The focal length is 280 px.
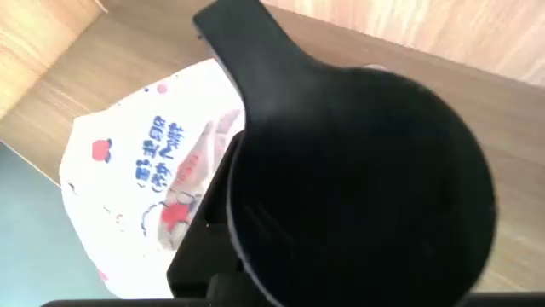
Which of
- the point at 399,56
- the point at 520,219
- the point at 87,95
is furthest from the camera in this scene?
the point at 87,95

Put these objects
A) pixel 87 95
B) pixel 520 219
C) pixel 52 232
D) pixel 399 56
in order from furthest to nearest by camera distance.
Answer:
pixel 52 232 > pixel 87 95 > pixel 399 56 > pixel 520 219

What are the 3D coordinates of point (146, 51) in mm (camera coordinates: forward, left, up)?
(567, 256, 209)

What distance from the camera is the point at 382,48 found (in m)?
0.42

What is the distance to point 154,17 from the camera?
1.978 ft

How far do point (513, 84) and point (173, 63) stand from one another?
1.812 feet

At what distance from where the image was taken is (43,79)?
0.57m

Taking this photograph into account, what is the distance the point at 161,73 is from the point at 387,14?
41.1 centimetres

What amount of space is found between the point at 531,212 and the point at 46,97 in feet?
2.63

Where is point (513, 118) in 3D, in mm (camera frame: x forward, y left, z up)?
(345, -307, 43)

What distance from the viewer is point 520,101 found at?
35.4 cm

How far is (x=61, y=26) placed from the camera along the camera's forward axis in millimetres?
553

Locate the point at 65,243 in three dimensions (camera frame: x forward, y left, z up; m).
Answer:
(1.247, 0.931, -0.409)

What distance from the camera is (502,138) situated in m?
0.34

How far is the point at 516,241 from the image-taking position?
29.0 cm

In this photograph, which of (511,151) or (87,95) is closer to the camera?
(511,151)

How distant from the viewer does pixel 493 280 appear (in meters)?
0.28

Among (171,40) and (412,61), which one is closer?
(412,61)

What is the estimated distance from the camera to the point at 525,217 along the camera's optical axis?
0.30 metres

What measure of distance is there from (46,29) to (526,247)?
82.1 centimetres

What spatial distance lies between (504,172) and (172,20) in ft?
2.08

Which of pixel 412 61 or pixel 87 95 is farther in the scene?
pixel 87 95

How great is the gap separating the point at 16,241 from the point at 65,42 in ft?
4.01
